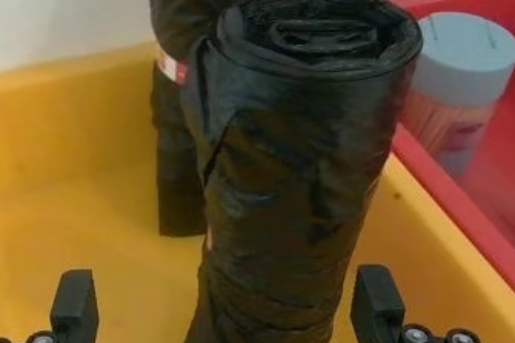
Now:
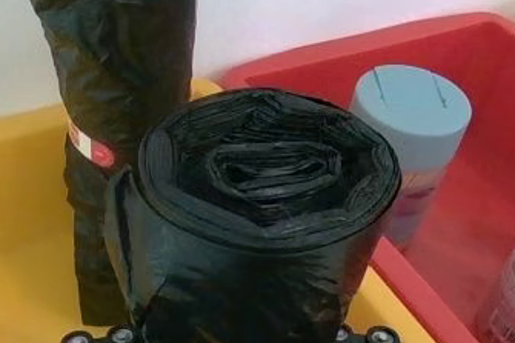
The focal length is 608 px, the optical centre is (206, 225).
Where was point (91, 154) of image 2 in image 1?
[175, 76]
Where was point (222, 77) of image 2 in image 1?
hidden
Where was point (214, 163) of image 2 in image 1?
[276, 31]
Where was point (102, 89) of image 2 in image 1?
[188, 14]
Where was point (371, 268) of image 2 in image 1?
[414, 178]
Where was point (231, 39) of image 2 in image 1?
out of view
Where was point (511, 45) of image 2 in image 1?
out of view
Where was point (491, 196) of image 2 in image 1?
out of view
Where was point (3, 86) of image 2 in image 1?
[101, 25]
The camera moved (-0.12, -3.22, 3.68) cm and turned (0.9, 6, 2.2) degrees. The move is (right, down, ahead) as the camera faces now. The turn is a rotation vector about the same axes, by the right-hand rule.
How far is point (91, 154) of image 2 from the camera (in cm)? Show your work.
Match in image 1: (175, 76)
Lens distortion: small
With the camera's turn undone = (175, 76) rotated by (-0.9, -6, -2.2) degrees = (105, 87)
Parallax in y = 87 - 154 = -67 px
Pixels from centre = 87 - 225 = -138 px
Depth = (focal length · move down - pixels from centre · move ahead) / parallax = (608 · (-3.22) - (-138) · 3.68) / (-67) = (-1957.76 - (-507.84)) / (-67) = -1449.92 / (-67) = 21.6 cm
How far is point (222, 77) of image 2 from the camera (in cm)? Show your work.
Match in image 1: hidden, so can't triangulate
Estimated depth ≈ 29.7 cm
